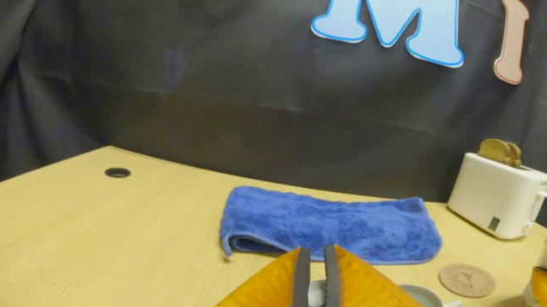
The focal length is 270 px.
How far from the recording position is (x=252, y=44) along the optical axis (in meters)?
0.624

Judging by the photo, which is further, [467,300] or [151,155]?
[151,155]

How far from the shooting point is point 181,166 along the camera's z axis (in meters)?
0.736

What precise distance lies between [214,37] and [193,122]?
25.8 cm

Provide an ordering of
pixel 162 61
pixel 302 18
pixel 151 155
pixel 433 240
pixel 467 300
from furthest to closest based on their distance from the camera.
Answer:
pixel 151 155 → pixel 162 61 → pixel 302 18 → pixel 433 240 → pixel 467 300

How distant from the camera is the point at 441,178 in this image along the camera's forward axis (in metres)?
0.685

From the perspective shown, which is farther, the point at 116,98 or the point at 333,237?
the point at 116,98

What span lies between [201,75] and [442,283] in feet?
2.337

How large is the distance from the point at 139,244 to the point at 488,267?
1.843 ft

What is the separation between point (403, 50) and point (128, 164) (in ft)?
2.620

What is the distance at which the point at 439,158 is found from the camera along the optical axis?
66.8cm

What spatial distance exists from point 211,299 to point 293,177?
1.640 ft

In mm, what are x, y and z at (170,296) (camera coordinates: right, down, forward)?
(-120, 180, 245)

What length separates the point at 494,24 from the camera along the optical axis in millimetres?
527

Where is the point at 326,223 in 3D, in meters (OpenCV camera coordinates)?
(0.085, 0.134, 0.436)

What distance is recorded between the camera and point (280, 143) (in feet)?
2.293

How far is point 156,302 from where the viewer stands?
228mm

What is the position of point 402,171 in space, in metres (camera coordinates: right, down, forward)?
(0.352, 0.062, 0.692)

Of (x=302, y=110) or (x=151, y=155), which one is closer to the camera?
(x=302, y=110)

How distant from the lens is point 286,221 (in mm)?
428

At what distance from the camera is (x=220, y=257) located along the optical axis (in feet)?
1.142

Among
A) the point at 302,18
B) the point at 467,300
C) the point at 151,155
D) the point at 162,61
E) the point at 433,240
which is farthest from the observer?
the point at 151,155

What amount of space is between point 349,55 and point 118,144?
727 millimetres
